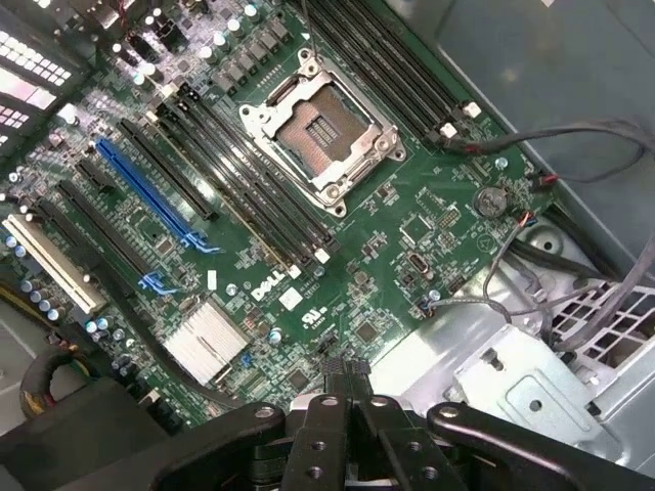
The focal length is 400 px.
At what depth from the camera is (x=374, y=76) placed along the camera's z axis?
0.274 meters

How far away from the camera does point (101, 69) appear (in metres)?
0.284

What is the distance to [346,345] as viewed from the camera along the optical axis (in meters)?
0.285

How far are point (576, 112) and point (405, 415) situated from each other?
0.634 feet

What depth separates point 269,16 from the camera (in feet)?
0.913

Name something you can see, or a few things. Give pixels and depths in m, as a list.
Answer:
- motherboard (338, 235): 0.282 m

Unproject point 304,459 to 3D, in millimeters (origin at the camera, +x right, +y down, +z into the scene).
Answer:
(-4, 41, 78)

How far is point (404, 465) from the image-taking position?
0.077m

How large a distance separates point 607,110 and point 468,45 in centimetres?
9.1

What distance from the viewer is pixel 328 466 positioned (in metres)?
0.075

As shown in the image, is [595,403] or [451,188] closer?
[595,403]

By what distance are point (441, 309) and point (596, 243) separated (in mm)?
122

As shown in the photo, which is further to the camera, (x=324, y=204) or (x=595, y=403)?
(x=324, y=204)

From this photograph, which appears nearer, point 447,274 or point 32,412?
point 32,412

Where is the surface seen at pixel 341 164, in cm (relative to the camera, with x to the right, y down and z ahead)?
(1.0, -5.9, 27.4)

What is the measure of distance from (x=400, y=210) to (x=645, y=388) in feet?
0.547

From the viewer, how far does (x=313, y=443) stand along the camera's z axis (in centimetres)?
8.5

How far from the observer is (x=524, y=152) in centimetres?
27.9
